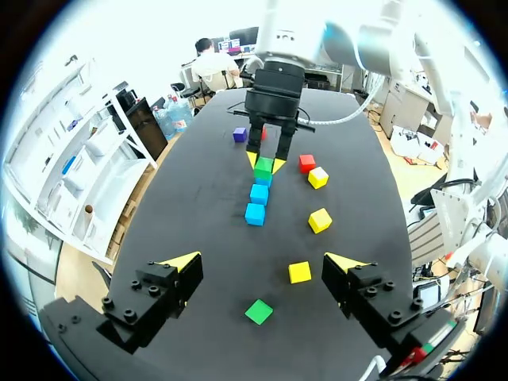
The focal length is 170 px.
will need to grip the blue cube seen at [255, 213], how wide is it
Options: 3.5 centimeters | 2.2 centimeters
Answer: 3.5 centimeters
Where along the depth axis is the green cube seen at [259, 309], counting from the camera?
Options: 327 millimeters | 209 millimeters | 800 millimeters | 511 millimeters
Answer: 209 millimeters
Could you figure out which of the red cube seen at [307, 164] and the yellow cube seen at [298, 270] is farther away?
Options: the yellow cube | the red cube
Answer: the red cube
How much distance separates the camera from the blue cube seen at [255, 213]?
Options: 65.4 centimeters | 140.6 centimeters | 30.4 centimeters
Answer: 30.4 centimeters
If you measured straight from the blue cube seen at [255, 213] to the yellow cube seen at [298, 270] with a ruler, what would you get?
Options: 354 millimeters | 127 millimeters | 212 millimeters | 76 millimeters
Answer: 127 millimeters
